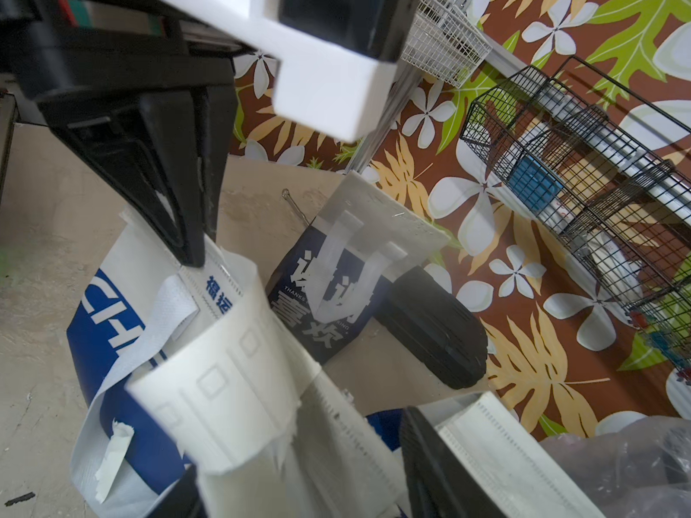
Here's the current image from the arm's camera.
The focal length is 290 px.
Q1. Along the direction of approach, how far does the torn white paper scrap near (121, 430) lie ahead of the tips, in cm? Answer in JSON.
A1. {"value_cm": 5.4}

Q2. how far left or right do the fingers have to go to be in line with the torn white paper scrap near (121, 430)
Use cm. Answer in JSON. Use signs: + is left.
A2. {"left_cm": 12.9}

